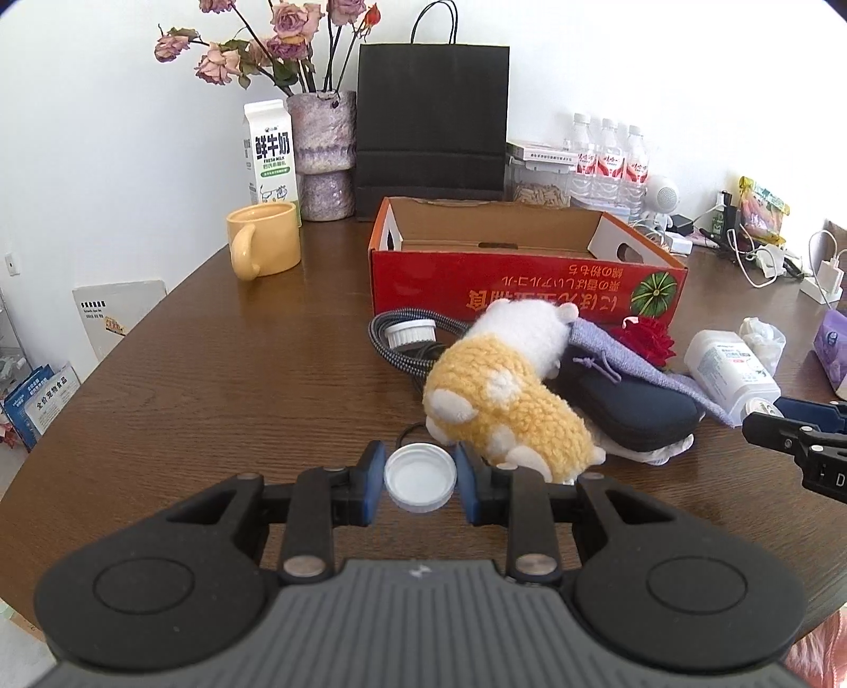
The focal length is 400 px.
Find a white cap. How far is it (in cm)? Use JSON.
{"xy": [420, 484], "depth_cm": 11.5}
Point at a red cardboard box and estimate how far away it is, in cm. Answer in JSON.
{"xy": [524, 280], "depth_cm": 34.6}
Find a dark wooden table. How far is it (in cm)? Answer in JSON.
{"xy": [212, 328], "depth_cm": 36.2}
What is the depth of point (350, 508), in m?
0.093
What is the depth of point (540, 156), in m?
0.551
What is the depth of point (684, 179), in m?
0.677
